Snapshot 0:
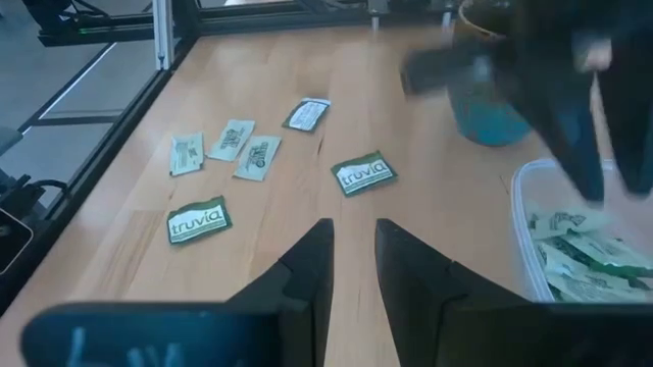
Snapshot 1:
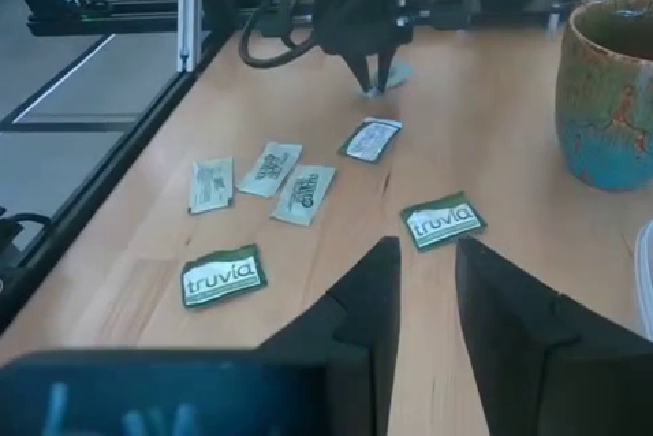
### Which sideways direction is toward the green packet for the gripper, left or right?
right

